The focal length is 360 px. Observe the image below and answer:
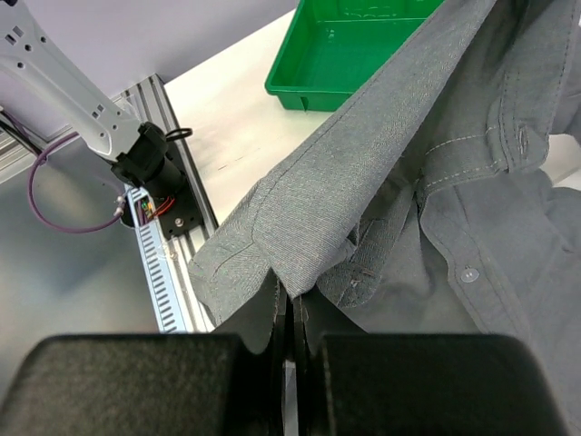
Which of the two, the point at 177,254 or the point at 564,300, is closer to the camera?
the point at 564,300

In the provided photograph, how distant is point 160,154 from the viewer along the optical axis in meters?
0.521

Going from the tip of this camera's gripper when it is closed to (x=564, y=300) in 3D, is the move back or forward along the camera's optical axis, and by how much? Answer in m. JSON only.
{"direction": "forward", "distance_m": 0.214}

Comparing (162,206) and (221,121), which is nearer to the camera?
(162,206)

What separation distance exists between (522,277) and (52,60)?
0.535 metres

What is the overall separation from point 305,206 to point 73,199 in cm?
70.3

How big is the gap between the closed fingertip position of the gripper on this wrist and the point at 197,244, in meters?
0.434

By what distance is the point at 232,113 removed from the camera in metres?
0.657

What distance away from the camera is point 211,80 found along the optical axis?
71.3 cm

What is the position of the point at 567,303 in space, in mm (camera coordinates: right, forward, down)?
(282, 362, 84)

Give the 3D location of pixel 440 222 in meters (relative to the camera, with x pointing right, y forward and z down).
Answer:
(0.157, 0.380, 0.000)

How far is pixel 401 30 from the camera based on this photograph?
628 millimetres

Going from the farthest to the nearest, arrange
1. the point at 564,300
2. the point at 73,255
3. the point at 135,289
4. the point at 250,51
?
the point at 250,51 → the point at 73,255 → the point at 135,289 → the point at 564,300

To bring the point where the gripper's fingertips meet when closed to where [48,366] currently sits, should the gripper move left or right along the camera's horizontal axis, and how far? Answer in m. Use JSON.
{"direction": "left", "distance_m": 0.021}

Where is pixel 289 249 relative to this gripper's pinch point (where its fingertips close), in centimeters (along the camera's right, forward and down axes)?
(0.0, -3.7, -1.1)

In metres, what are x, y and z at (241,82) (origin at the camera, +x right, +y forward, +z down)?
(-0.103, 0.688, -0.271)

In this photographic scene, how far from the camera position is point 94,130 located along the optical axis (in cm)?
42.6

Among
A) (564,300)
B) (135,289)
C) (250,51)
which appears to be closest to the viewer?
(564,300)

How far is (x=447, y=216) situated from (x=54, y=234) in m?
0.665

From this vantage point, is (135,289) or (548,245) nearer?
(548,245)

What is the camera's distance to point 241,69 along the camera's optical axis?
0.704 meters

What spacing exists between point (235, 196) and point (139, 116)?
12.47 inches

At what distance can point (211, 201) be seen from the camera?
58.8 centimetres

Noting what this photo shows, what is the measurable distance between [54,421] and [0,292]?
78.7 cm

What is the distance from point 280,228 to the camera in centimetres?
11.6

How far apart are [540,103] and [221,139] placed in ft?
1.622

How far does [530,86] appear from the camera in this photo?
0.851ft
